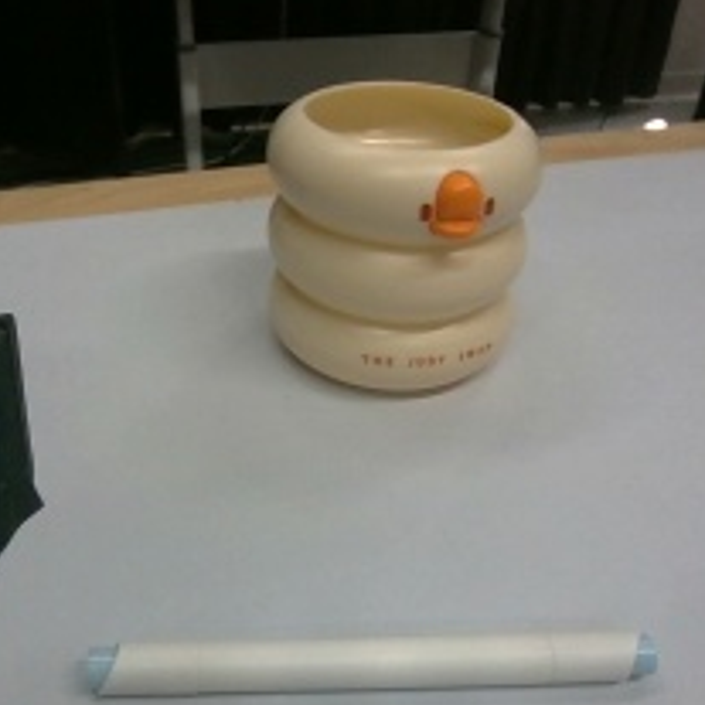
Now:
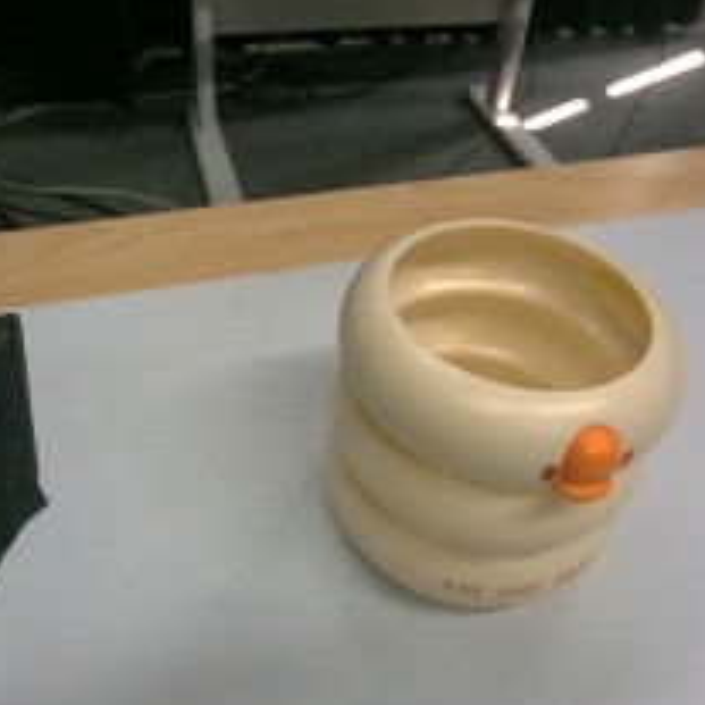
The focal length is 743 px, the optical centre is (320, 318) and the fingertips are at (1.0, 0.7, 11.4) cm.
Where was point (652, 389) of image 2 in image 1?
[509, 157]
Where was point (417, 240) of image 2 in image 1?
[330, 92]
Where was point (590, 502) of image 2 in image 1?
[468, 248]
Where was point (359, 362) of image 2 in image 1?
[281, 161]
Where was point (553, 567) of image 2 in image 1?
[455, 342]
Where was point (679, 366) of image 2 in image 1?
[535, 150]
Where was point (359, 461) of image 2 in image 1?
[288, 262]
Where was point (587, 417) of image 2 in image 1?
[451, 164]
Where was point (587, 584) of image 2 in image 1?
[495, 379]
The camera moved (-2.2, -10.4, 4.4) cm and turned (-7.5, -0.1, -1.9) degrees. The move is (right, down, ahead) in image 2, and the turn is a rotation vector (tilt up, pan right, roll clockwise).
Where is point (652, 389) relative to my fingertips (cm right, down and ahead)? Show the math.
Same point in image 1: (509, 157)
Lens distortion: small
Corrected for the turn = (509, 157) rotated by (7.5, 0.1, 1.9) degrees = (525, 58)
Disparity in y = 58 - 389 = -331 px
Pixels from centre = 58 - 318 = -260 px
Depth = (focal length * move down - pixels from centre * move ahead) / disparity = (743 * (-10.4) - (-260) * 4.4) / (-331) = (-7727.2 - (-1144)) / (-331) = -6583.2 / (-331) = 19.9 cm
Right of the camera = (x - centre x) * depth / focal length = (652 - 320) * 19.9 / 743 = 8.9 cm
Down from the camera = (y - centre y) * depth / focal length = (389 - 318) * 19.9 / 743 = 1.9 cm
Offset = (right, down, depth) - fingertips = (8.9, 1.9, 19.9) - (1.0, 0.7, 11.4) = (7.9, 1.2, 8.5) cm
Between the fingers? no
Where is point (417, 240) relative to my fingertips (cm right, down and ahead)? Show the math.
Same point in image 1: (330, 92)
Lens distortion: small
Corrected for the turn = (330, 92) rotated by (7.5, 0.1, 1.9) degrees = (341, -19)
Disparity in y = -19 - 240 = -259 px
Pixels from centre = -19 - 318 = -337 px
Depth = (focal length * move down - pixels from centre * move ahead) / disparity = (743 * (-10.4) - (-337) * 4.4) / (-259) = (-7727.2 - (-1482.8)) / (-259) = -6244.4 / (-259) = 24.1 cm
Right of the camera = (x - centre x) * depth / focal length = (417 - 320) * 24.1 / 743 = 3.1 cm
Down from the camera = (y - centre y) * depth / focal length = (240 - 318) * 24.1 / 743 = -2.5 cm
Offset = (right, down, depth) - fingertips = (3.1, -2.5, 24.1) - (1.0, 0.7, 11.4) = (2.1, -3.2, 12.7) cm
Between the fingers? no
